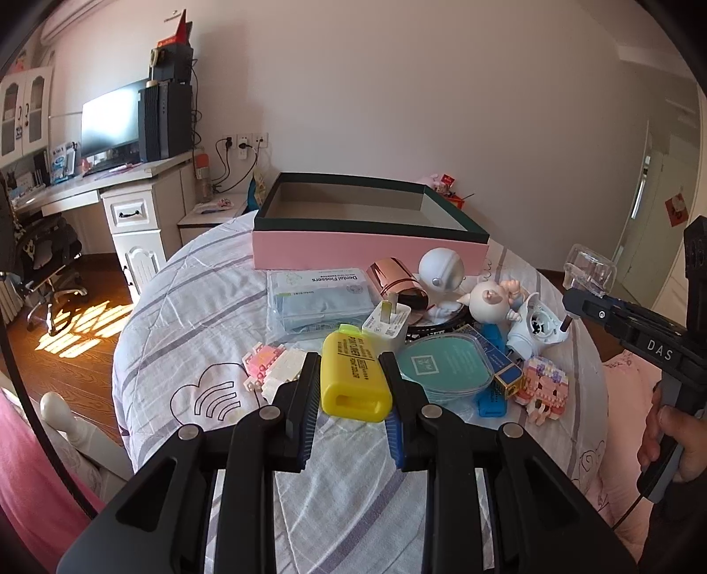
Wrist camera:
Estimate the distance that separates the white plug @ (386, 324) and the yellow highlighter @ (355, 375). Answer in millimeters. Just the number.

87

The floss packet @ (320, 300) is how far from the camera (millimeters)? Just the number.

219

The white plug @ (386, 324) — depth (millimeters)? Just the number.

171

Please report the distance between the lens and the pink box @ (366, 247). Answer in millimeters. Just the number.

294

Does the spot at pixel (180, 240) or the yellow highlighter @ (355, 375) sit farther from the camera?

spot at pixel (180, 240)

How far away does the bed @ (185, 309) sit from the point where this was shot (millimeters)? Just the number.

221

